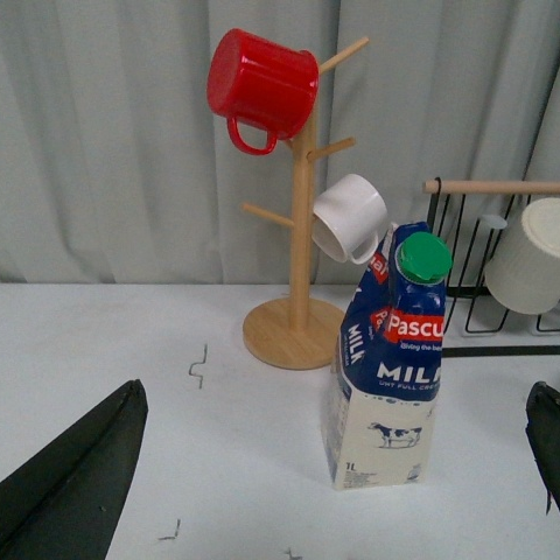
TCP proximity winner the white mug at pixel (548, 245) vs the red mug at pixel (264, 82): red mug
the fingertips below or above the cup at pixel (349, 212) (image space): below
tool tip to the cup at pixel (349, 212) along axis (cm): 36
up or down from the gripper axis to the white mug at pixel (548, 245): down
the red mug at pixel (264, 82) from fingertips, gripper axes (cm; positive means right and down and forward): -2, -3, 30
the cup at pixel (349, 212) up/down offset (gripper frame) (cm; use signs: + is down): 10
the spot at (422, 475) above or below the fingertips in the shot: below
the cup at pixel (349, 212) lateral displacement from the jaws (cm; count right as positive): 5
